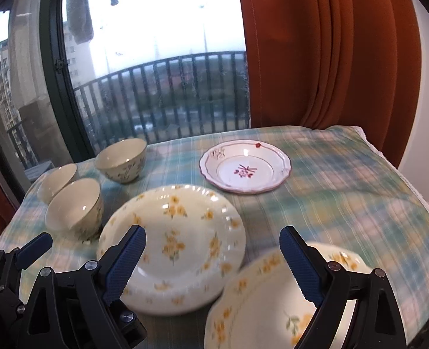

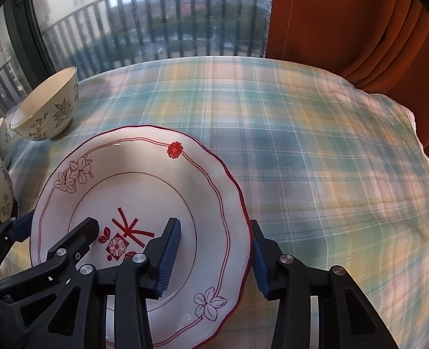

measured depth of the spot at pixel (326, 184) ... 15.1 centimeters
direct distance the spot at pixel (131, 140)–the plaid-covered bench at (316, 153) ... 17.9 centimeters
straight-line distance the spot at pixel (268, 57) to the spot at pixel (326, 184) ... 27.0 centimeters
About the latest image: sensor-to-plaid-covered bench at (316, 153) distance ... 17.0 centimeters
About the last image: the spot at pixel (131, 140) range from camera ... 13.3 centimeters
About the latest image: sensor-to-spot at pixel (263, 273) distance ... 7.2 centimeters
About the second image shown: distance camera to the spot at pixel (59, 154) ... 16.7 centimeters
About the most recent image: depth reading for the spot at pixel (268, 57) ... 28.6 centimeters
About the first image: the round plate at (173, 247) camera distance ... 23.1 centimeters
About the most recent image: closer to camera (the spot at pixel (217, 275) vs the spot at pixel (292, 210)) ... the spot at pixel (217, 275)
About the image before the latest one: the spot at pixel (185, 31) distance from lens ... 44.1 centimeters
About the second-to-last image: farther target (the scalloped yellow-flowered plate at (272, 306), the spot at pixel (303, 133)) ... the spot at pixel (303, 133)
